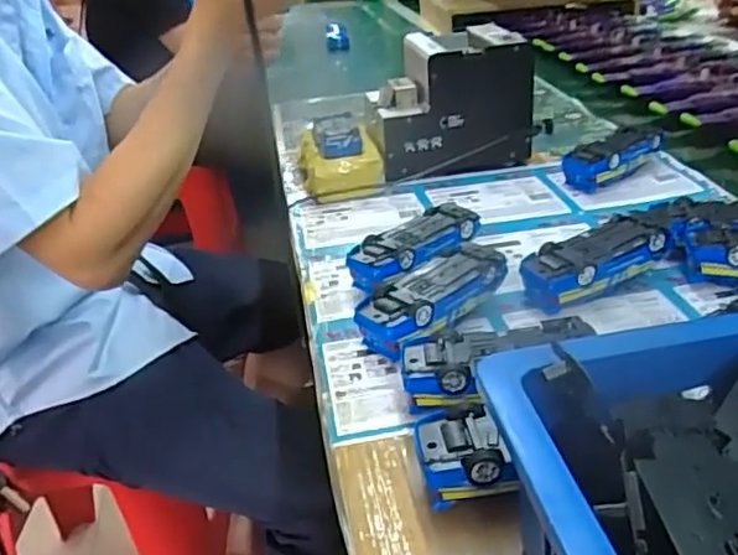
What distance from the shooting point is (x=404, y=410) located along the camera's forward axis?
47.5 centimetres

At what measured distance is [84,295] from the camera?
2.700 feet

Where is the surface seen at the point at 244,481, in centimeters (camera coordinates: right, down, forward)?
(-13.5, 22.1, 76.3)

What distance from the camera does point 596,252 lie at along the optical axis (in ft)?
1.858

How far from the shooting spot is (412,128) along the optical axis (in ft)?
2.693

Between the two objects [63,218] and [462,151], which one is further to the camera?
[462,151]

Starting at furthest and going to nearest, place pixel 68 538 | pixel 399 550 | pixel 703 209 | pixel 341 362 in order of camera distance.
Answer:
1. pixel 68 538
2. pixel 703 209
3. pixel 341 362
4. pixel 399 550

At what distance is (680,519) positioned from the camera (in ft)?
0.821

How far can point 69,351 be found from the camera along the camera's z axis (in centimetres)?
78.7

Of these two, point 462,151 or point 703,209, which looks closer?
point 703,209

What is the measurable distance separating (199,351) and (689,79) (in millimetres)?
844

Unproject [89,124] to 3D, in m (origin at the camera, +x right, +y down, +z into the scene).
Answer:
(-0.365, -0.200, 0.919)

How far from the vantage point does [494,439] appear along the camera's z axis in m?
0.390

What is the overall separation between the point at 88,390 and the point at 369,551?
19.91 inches

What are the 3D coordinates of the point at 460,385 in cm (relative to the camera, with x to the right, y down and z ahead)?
(5.8, 6.9, 44.5)

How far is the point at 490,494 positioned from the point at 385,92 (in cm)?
59.3

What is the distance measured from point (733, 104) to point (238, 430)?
77.5cm

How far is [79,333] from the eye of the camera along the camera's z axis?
791mm

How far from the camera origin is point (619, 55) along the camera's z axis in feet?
4.238

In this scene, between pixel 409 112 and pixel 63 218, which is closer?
pixel 63 218

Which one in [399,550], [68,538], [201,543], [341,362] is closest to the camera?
[399,550]

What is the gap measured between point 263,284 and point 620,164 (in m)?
0.600

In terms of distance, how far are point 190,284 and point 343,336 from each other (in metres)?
0.566
